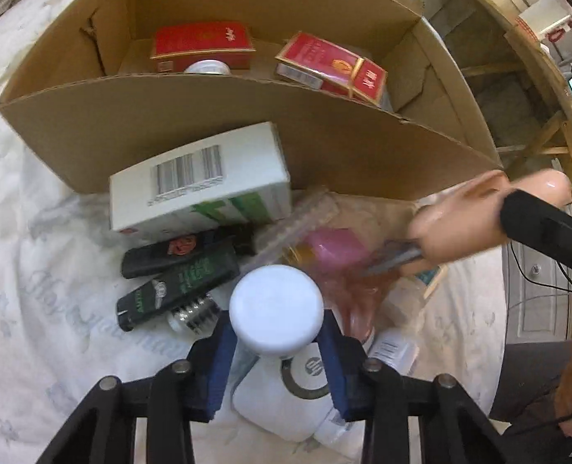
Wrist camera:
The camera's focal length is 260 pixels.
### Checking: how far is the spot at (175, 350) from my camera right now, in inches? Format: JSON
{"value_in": 4.7}

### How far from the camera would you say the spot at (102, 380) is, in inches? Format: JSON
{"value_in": 2.2}

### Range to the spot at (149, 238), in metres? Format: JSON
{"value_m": 0.113}

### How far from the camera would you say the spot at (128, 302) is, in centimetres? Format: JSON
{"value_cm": 11.1}

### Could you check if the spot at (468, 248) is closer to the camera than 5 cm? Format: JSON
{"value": false}

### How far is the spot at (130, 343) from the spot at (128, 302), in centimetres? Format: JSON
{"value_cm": 2.6}

